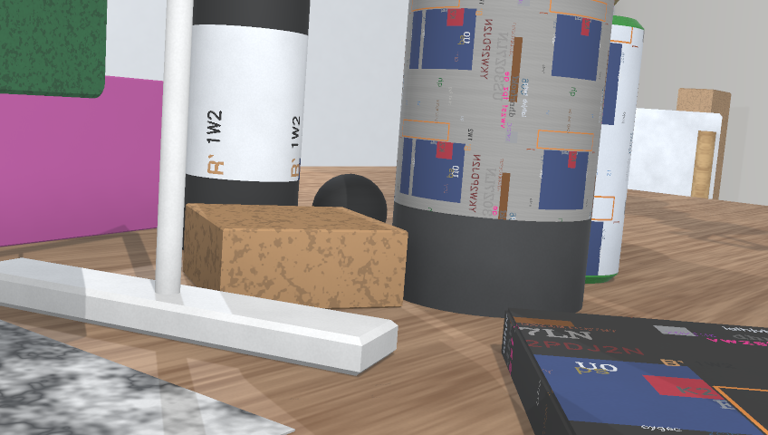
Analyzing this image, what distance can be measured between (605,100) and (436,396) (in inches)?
8.97

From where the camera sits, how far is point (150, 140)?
0.499 m

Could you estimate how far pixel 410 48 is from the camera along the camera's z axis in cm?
36.5

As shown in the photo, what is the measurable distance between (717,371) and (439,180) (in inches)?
5.74

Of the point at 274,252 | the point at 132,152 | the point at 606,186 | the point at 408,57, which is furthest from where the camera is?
the point at 132,152

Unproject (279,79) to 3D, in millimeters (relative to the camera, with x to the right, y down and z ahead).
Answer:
(-52, -69, 427)

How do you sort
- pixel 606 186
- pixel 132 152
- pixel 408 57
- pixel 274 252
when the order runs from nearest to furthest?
pixel 274 252 → pixel 408 57 → pixel 606 186 → pixel 132 152

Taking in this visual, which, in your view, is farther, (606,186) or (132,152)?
(132,152)

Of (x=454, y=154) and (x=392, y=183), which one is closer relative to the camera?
(x=454, y=154)

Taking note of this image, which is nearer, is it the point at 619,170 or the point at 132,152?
the point at 619,170

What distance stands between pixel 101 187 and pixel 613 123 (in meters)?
0.274

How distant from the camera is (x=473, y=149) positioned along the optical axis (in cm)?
34.1

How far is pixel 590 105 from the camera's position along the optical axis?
1.151ft

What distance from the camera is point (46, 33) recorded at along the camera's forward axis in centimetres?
19.7

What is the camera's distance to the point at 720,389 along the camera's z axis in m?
0.217

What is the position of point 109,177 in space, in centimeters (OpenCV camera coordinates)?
(-15.2, -2.2, 47.4)

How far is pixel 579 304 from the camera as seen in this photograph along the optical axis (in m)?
0.370

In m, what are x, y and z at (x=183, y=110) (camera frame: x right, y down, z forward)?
(-0.067, -0.036, 0.286)

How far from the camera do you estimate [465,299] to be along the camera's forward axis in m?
0.348

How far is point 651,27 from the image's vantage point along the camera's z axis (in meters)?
3.868

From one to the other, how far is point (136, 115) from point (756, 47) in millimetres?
3324

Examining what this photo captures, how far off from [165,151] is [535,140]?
0.143 metres

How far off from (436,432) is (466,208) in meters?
0.142
